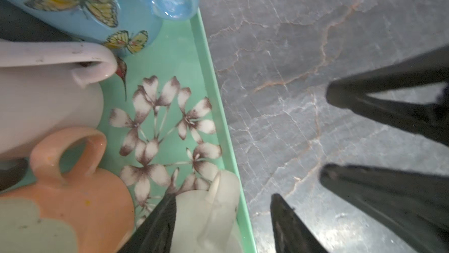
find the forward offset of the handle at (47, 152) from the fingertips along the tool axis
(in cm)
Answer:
2.2 cm
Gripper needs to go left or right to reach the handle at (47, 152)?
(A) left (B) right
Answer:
A
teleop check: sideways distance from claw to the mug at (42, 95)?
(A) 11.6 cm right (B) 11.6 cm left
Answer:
B
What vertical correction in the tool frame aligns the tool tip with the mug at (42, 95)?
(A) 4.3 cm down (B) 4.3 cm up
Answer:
B
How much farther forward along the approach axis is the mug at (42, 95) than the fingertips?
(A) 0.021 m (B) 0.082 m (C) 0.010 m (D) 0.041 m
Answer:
D
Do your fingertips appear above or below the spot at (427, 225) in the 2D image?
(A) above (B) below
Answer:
A
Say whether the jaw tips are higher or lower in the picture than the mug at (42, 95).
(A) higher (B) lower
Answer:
B
